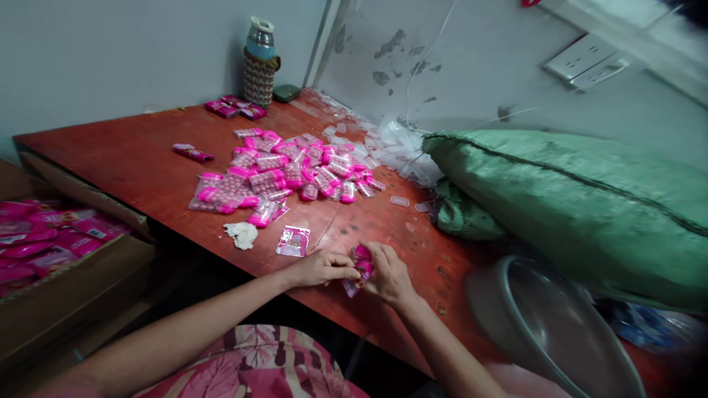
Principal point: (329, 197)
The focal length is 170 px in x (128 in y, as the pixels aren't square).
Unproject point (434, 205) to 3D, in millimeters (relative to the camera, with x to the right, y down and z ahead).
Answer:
(355, 37, 582)

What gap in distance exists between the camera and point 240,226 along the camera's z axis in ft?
1.031

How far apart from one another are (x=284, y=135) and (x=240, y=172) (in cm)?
26.2

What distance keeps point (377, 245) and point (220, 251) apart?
26.4cm

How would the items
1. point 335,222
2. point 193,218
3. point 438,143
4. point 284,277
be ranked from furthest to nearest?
point 438,143 → point 335,222 → point 193,218 → point 284,277

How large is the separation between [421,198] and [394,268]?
1.347 ft

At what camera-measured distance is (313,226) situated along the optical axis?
0.373m

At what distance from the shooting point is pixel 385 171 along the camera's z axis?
2.012 ft

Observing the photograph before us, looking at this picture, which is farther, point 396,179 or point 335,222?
point 396,179

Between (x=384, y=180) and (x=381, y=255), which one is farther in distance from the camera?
(x=384, y=180)

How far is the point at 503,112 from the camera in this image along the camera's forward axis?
61.4cm

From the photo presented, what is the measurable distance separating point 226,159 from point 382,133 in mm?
636

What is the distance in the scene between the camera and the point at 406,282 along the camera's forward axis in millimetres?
266

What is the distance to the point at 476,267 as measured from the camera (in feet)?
1.548

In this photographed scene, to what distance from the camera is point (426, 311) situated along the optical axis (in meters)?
0.261

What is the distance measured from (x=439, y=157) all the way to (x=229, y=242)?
2.142ft

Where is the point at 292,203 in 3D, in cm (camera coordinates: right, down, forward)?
(-8.4, 1.8, 39.4)

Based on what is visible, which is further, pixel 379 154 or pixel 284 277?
pixel 379 154

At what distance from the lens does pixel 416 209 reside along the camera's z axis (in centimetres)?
53.9

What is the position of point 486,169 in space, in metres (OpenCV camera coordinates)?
(0.412, -0.100, 0.450)

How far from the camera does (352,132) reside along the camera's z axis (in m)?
0.687

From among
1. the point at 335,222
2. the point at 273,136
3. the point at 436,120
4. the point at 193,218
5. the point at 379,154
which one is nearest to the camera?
the point at 193,218

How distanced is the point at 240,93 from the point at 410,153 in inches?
25.84
